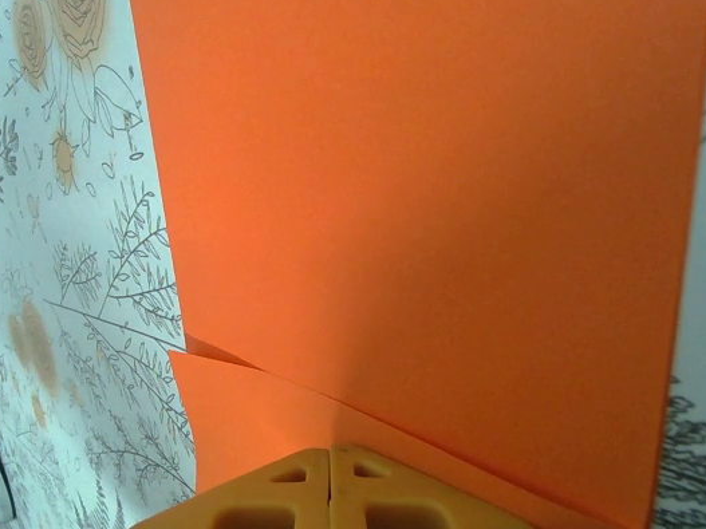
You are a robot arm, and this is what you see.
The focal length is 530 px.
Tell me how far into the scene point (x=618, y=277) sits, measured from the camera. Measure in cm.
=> around 5.4 centimeters
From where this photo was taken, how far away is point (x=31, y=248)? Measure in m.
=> around 0.208 meters
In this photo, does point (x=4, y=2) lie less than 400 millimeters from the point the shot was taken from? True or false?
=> true
